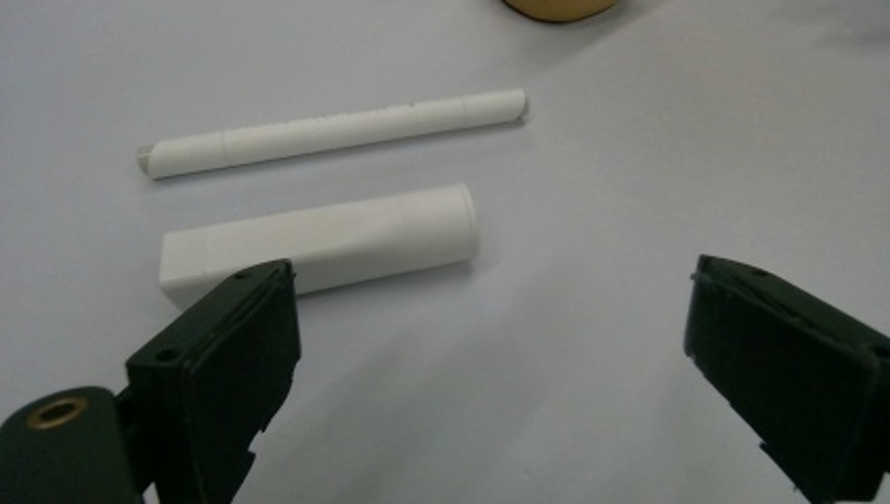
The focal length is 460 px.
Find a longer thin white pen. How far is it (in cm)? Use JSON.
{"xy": [334, 131], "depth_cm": 16.8}
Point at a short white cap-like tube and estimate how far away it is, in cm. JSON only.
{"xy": [326, 244], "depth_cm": 12.5}
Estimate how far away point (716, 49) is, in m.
0.230
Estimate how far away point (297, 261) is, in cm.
12.4
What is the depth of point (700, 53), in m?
0.228
